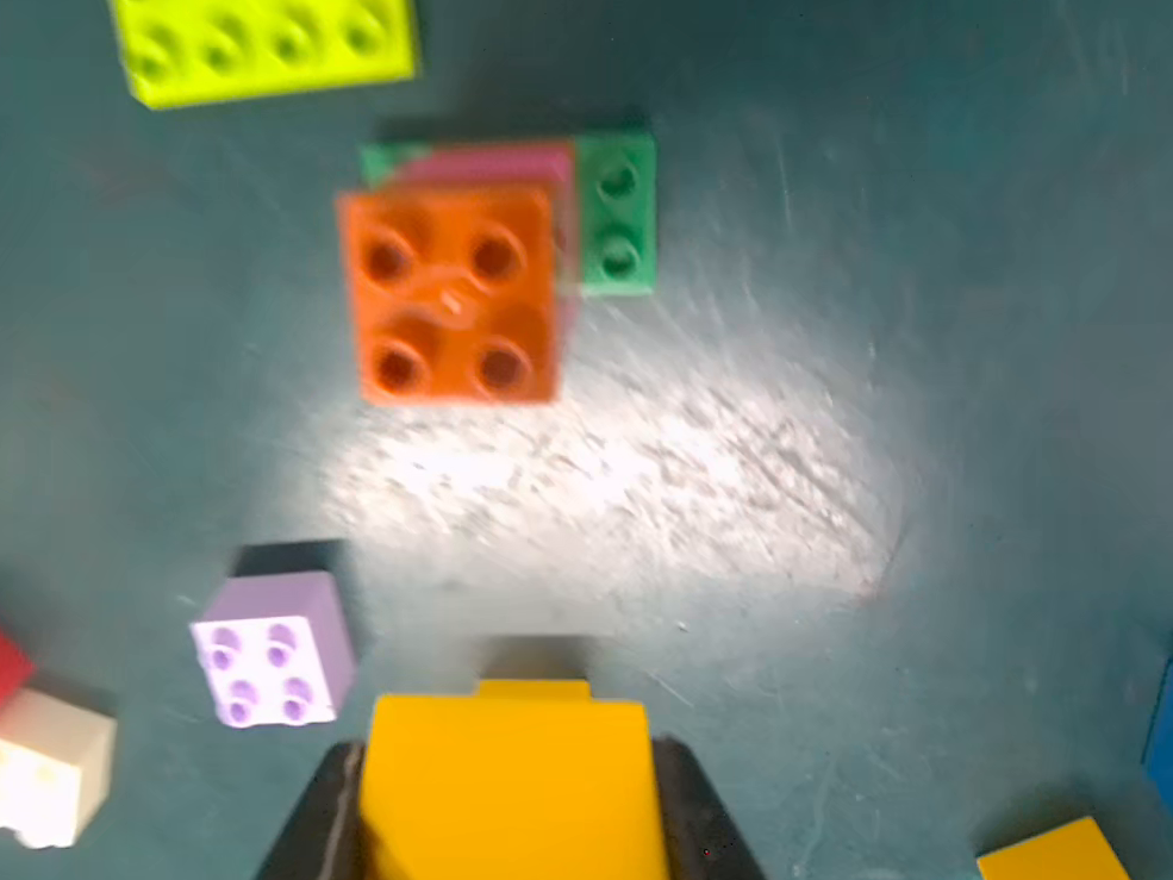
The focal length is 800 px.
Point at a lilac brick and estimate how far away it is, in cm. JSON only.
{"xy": [268, 637], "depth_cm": 20.8}
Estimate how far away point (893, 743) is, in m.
0.21
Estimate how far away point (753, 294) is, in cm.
18.4
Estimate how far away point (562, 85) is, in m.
0.18
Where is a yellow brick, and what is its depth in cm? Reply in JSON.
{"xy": [260, 2], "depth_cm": 16.9}
